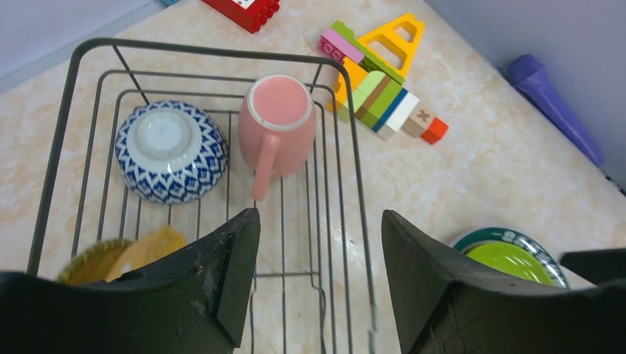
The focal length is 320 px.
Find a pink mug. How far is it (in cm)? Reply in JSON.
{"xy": [277, 113], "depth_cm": 27.9}
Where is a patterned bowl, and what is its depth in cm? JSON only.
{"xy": [170, 140], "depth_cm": 30.6}
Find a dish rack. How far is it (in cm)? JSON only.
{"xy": [325, 230], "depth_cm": 39.0}
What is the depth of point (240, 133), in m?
0.31
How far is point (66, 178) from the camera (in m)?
0.35
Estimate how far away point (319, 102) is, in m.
0.43
